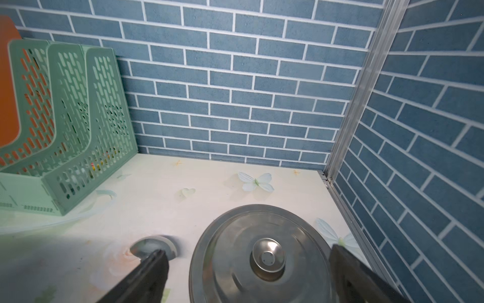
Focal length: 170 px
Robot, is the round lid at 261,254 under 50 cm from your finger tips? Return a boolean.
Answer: True
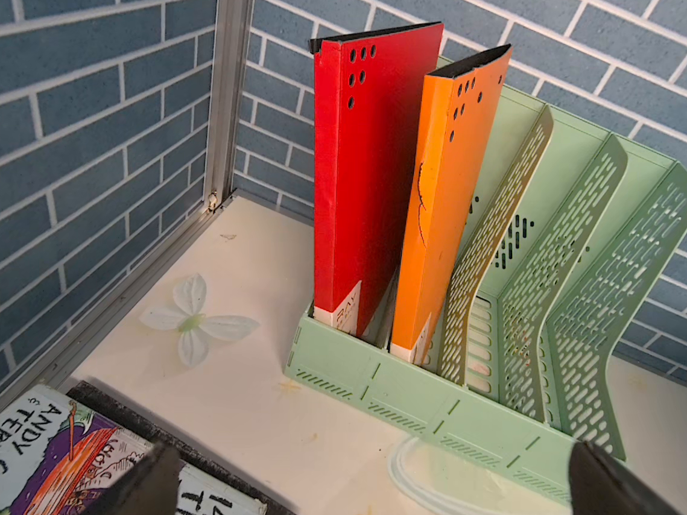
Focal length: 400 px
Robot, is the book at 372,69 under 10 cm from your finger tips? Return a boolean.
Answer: False
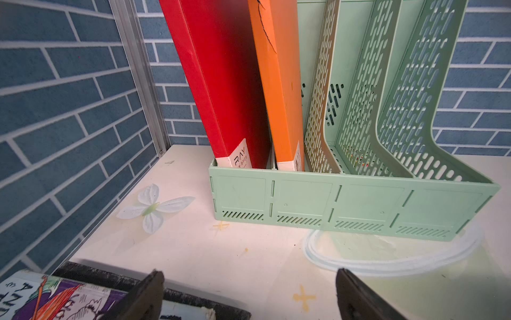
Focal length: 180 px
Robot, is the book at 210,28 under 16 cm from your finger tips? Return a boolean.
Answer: False
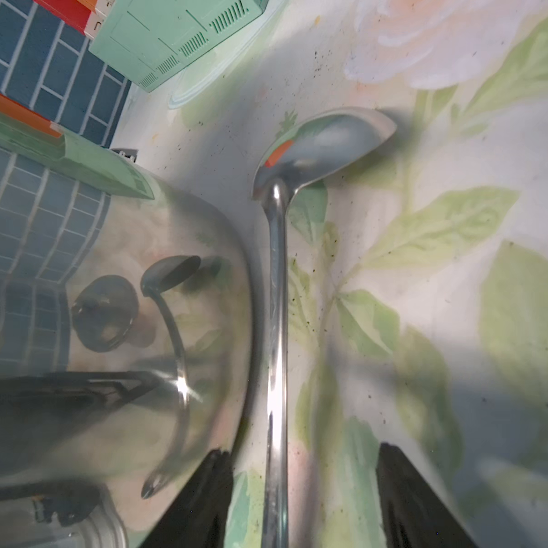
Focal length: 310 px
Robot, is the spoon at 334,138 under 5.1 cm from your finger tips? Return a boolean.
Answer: False
